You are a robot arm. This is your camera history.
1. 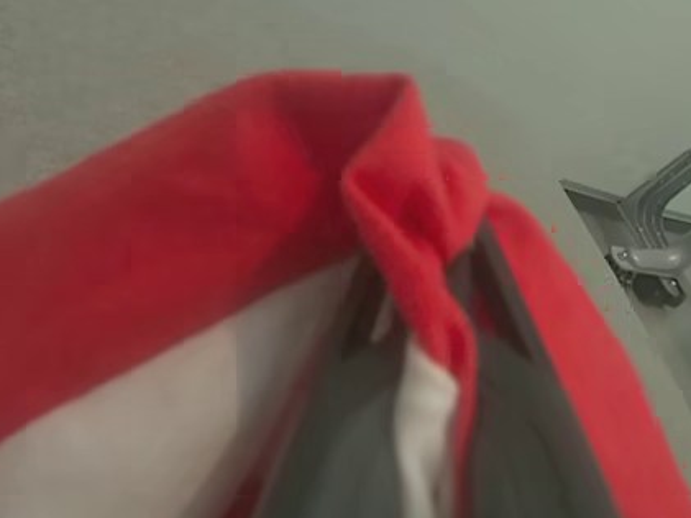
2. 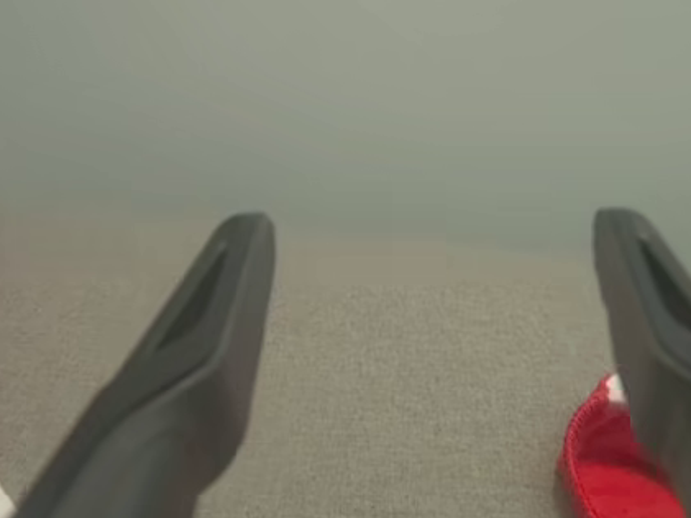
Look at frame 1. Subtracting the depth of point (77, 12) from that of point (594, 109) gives 0.790m.
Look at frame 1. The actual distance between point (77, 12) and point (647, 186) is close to 1.154m.
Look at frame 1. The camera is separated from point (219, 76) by 0.339m.
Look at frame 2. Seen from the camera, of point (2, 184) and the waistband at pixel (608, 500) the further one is point (2, 184).
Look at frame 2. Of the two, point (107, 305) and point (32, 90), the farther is point (32, 90).
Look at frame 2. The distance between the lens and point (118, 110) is 0.803m.
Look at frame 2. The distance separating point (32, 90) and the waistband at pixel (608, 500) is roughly 0.683m.
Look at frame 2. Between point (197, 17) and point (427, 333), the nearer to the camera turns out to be point (427, 333).
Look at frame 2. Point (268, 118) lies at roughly 0.798m from the camera.
